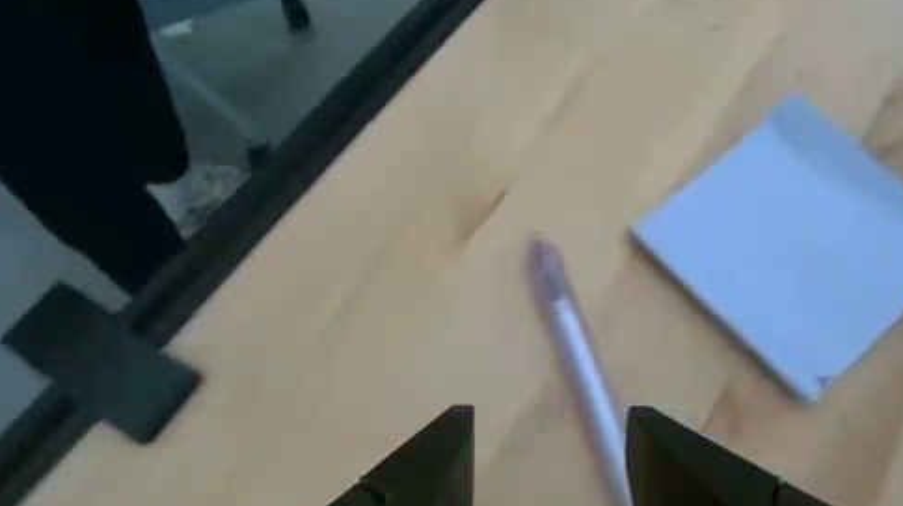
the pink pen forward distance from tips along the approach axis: 8.2 cm
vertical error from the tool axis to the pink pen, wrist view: 0.2 cm up
